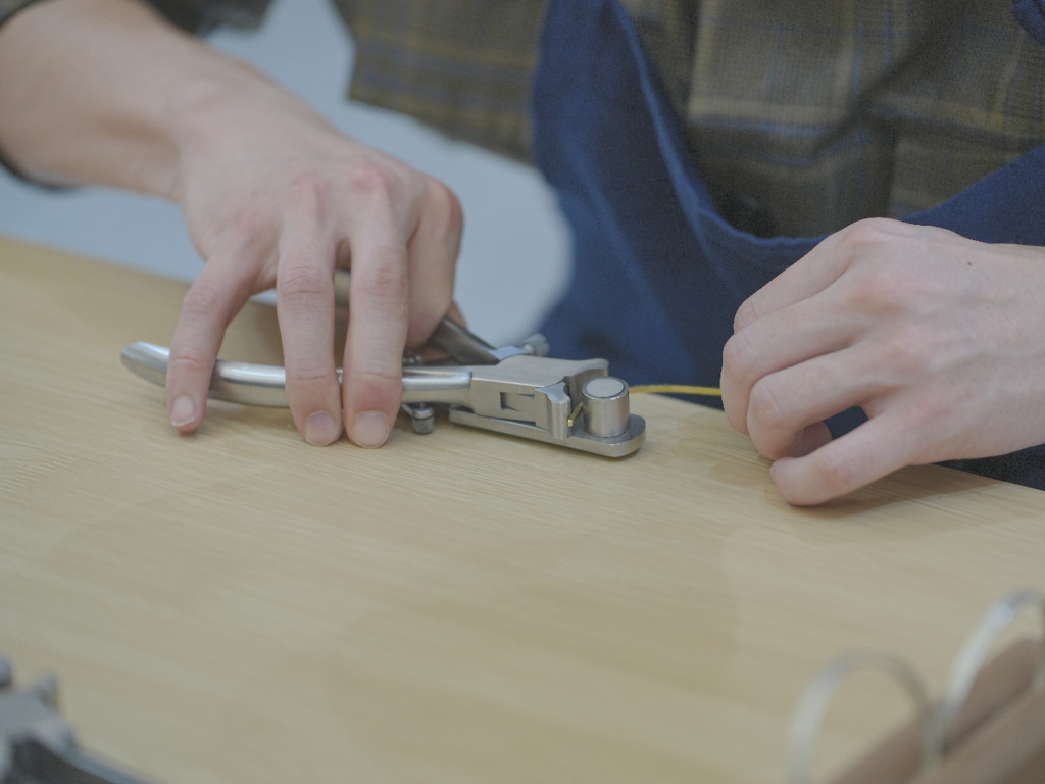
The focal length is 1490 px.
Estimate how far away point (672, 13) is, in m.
0.592
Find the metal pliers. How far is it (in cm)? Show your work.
Pixel: (464, 390)
Edges: (121, 356), (644, 424)
Span in the image = √((644 - 121)² + (424 - 356)²) = 527 px
Physical span ≈ 18.0 cm
Depth = focal length · physical span / span in the image = 1490 · 18.0 / 527 = 50.9 cm
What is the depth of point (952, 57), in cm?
55.2
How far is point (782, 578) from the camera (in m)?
0.430
